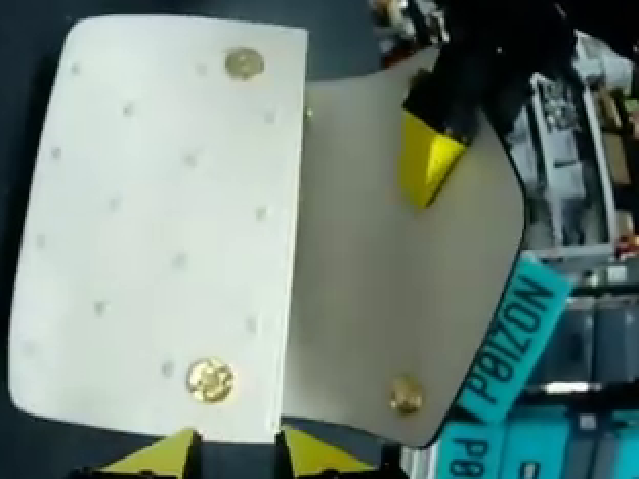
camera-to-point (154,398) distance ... 16.4 centimetres
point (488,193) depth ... 17.1 centimetres
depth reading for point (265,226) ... 18.8 centimetres
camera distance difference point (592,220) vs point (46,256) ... 209.2 centimetres
